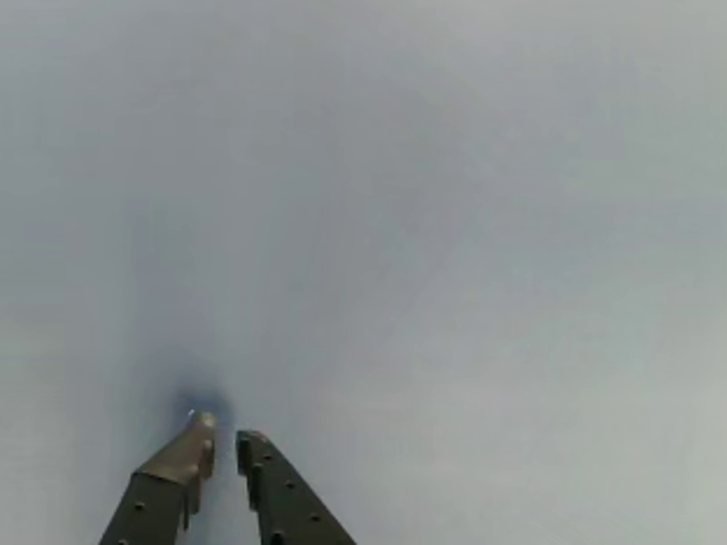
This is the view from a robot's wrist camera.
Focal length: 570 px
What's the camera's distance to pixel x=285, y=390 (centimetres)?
~16.3 cm

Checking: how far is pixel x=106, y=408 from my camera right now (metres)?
~0.147 m

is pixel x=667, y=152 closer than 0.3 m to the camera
yes

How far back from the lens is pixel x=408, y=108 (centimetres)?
~17.5 cm

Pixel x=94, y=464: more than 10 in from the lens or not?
no

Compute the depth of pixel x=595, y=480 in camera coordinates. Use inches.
~7.5 in

